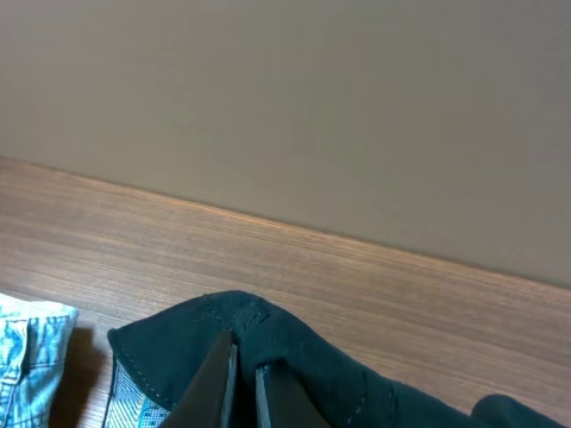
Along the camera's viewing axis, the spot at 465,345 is 39 cm out.
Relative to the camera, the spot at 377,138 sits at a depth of 37 cm.
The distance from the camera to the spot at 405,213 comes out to 43 cm.
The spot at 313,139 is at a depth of 39 cm.
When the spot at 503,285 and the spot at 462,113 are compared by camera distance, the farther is the spot at 503,285.
